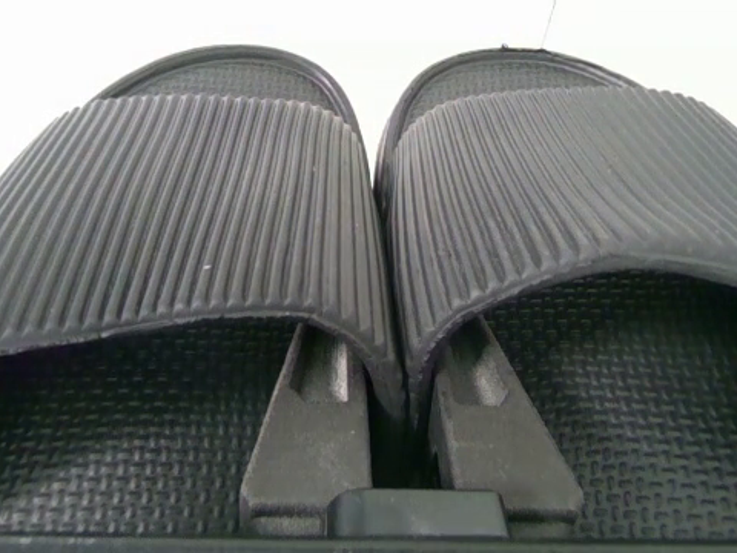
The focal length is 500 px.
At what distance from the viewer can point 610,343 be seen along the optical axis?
0.344 ft

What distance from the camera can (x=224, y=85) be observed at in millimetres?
126

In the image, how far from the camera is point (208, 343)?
0.099 metres

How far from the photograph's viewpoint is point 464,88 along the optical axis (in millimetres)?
138

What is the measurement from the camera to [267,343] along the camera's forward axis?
0.328 feet

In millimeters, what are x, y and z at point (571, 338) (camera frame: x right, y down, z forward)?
(42, 13, 105)

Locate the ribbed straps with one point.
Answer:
(166, 200)

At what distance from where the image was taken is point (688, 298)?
0.110 m

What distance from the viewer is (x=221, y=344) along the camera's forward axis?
9.9 centimetres

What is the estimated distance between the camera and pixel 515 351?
0.336 feet

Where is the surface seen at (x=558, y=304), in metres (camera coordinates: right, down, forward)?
(0.040, 0.006, 0.109)
